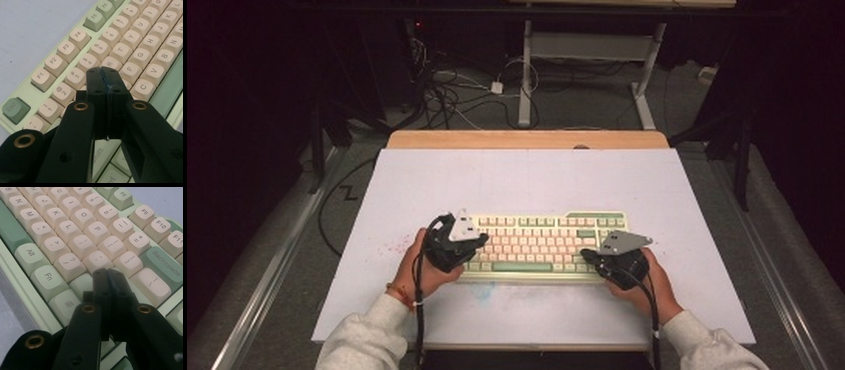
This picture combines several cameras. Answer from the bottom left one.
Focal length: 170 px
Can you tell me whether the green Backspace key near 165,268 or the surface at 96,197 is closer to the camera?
the green Backspace key near 165,268
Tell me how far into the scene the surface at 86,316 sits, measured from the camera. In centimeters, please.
around 6.8 cm
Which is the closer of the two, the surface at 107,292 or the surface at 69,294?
the surface at 107,292
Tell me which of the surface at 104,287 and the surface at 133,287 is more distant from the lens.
the surface at 133,287
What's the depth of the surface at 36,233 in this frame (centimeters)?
around 12.5 cm
